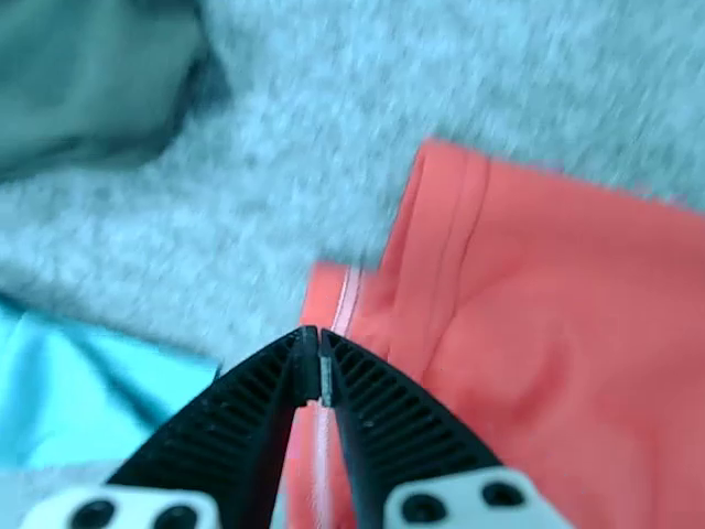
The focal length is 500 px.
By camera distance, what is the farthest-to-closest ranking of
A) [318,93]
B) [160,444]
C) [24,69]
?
[318,93] > [24,69] > [160,444]

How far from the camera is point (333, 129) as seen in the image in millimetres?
144

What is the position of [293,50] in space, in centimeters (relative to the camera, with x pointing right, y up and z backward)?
(-1.3, 5.8, -14.0)

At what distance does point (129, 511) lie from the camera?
7.0cm

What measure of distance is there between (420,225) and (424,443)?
3.04 inches

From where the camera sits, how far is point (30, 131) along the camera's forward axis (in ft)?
0.37

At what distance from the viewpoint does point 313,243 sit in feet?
0.51

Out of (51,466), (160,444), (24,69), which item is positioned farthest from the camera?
(51,466)

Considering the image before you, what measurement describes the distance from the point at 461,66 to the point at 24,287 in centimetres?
14.8

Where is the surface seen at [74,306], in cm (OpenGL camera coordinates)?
(-8.4, -1.5, -16.0)

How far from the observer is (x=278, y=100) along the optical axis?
141 millimetres

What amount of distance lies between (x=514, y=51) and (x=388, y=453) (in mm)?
117

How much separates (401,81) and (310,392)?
0.288 feet

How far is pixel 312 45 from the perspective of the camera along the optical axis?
0.461ft

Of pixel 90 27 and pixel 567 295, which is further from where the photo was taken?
pixel 567 295

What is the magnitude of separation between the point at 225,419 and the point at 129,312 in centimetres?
8.2

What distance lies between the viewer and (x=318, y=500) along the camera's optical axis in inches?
7.28

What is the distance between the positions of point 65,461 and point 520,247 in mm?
165

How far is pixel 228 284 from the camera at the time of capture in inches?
6.26

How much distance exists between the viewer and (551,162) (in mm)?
150

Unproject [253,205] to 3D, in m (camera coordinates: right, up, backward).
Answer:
(-0.026, 0.016, -0.150)

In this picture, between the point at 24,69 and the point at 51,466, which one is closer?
the point at 24,69

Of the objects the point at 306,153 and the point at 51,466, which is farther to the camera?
the point at 51,466
